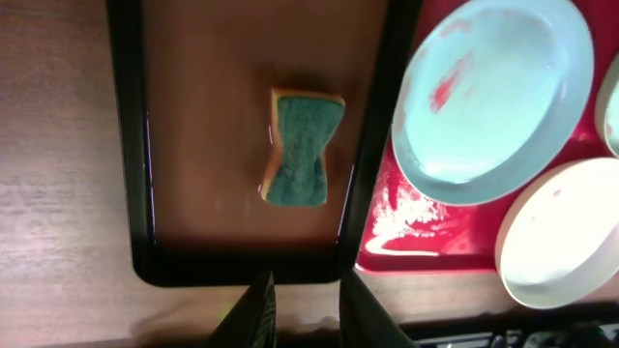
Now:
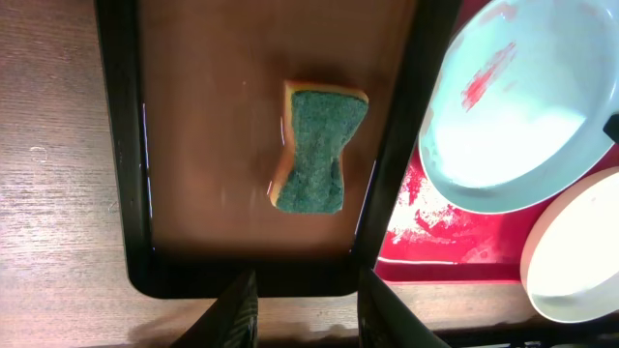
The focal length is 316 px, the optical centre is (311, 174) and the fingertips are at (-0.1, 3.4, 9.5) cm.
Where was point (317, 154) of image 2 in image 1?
[301, 151]
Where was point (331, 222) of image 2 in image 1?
[317, 214]
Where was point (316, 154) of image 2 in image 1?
[300, 151]
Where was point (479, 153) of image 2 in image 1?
[449, 150]
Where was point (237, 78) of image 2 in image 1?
[229, 86]
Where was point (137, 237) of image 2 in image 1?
[142, 231]
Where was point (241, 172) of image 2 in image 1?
[234, 169]
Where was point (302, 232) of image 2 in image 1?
[291, 225]
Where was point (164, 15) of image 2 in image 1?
[166, 34]
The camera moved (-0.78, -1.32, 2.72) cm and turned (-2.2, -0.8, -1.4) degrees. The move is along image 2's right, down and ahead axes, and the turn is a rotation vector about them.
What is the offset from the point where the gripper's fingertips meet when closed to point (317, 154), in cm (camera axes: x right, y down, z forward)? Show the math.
Same point in image 1: (301, 151)
Lens distortion: small
Without the rotation = (301, 151) rotated by (2.2, 0.8, 1.4) degrees = (306, 139)
Shift in y = 139 - 154 = -15 px
Pixels from centre = 139 - 174 = -35 px
Depth = (focal length * move down - pixels from centre * move ahead) / shift = (316 * (-1.32) - (-35) * 2.72) / (-15) = (-417.12 - (-95.2)) / (-15) = -321.92 / (-15) = 21.5 cm
Right of the camera = (x - centre x) * depth / focal length = (317 - 311) * 21.5 / 316 = 0.4 cm
Down from the camera = (y - centre y) * depth / focal length = (154 - 174) * 21.5 / 316 = -1.4 cm
From the fingertips = (right, down, depth) - fingertips = (0.4, -1.4, 21.5) - (-0.1, 3.4, 9.5) = (0.5, -4.8, 12.0) cm
Between the fingers? no
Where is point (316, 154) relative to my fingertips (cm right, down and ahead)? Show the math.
Same point in image 1: (300, 151)
Lens distortion: small
Without the rotation = (300, 151) rotated by (2.2, 0.8, 1.4) degrees = (305, 139)
Shift in y = 139 - 154 = -15 px
Pixels from centre = 139 - 174 = -35 px
Depth = (focal length * move down - pixels from centre * move ahead) / shift = (316 * (-1.32) - (-35) * 2.72) / (-15) = (-417.12 - (-95.2)) / (-15) = -321.92 / (-15) = 21.5 cm
Right of the camera = (x - centre x) * depth / focal length = (316 - 311) * 21.5 / 316 = 0.3 cm
Down from the camera = (y - centre y) * depth / focal length = (154 - 174) * 21.5 / 316 = -1.4 cm
From the fingertips = (right, down, depth) - fingertips = (0.3, -1.4, 21.5) - (-0.1, 3.4, 9.5) = (0.4, -4.8, 12.0) cm
Between the fingers? no
